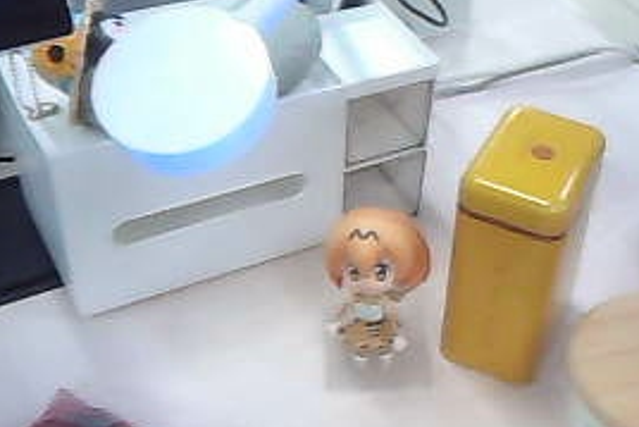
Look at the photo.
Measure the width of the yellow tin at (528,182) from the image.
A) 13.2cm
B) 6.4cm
B) 6.4cm
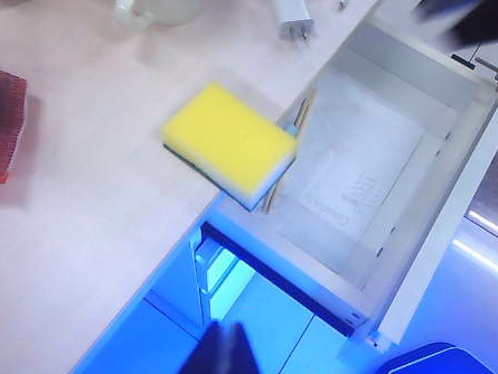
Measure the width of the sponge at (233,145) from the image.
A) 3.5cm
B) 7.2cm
B) 7.2cm
